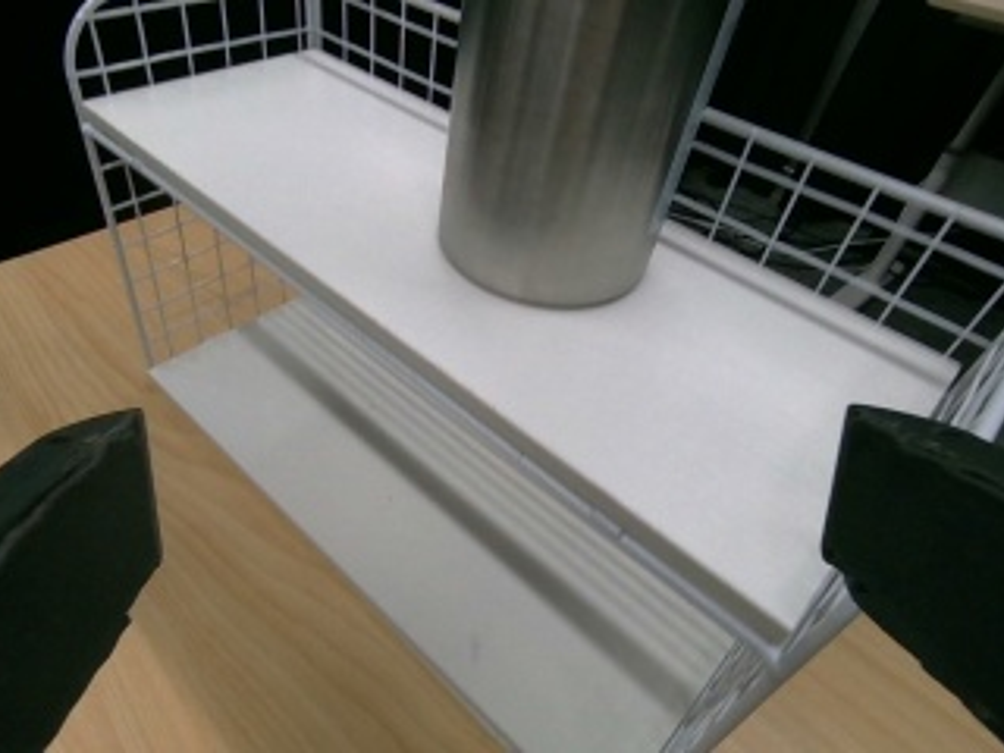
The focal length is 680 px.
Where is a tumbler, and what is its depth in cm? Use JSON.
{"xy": [572, 142], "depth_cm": 21.3}
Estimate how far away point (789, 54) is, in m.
1.886
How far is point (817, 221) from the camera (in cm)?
200.4
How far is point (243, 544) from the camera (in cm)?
40.3
